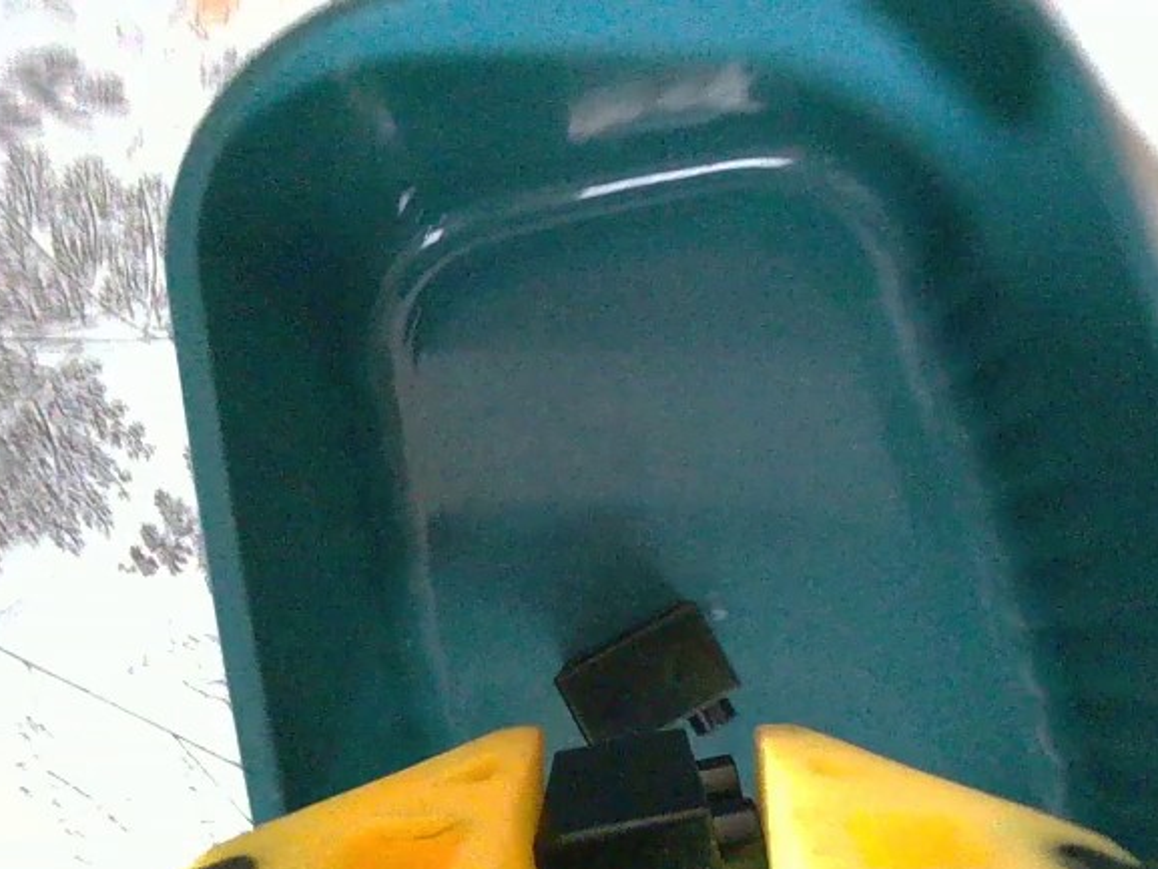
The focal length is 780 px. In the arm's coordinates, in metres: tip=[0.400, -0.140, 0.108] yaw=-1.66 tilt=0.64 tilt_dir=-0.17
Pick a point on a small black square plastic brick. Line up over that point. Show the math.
Small black square plastic brick: at (661, 673)
Where the gripper would land: (654, 769)
Error right in the picture ~ 0.005 m
Error up in the picture ~ 0.009 m
Picture right, in the arm's axes = (cos(yaw), sin(yaw)) = (cos(-1.66), sin(-1.66)) = (-0.089, -0.996)
Picture up, in the arm's axes = (-sin(yaw), cos(yaw)) = (0.996, -0.089)
Move = error right * picture right + error up * picture up = 0.005 * (-0.089, -0.996) + 0.009 * (0.996, -0.089) = (0.009, -0.006) m
Target = tip + move = (0.400, -0.140) + (0.009, -0.006) = (0.409, -0.146) m
Length of the move = sqrt(0.009**2 + (-0.006)**2) = 0.011 m
Already lined up (within 0.02 m)? 0.011 < 0.02, so yes
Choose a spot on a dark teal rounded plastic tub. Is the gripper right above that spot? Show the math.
Dark teal rounded plastic tub: at (589, 316)
Where the gripper would land: (654, 769)
Error right in the picture ~ -0.009 m
Error up in the picture ~ 0.093 m
Picture right, in the arm's axes = (cos(yaw), sin(yaw)) = (cos(-1.66), sin(-1.66)) = (-0.089, -0.996)
Picture up, in the arm's axes = (-sin(yaw), cos(yaw)) = (0.996, -0.089)
Move = error right * picture right + error up * picture up = -0.009 * (-0.089, -0.996) + 0.093 * (0.996, -0.089) = (0.093, 0.001) m
Target = tip + move = (0.400, -0.140) + (0.093, 0.001) = (0.493, -0.139) m
Length of the move = sqrt(0.093**2 + 0.001**2) = 0.093 m
Lined up (within 0.02 m)? 0.093 >= 0.02, so no
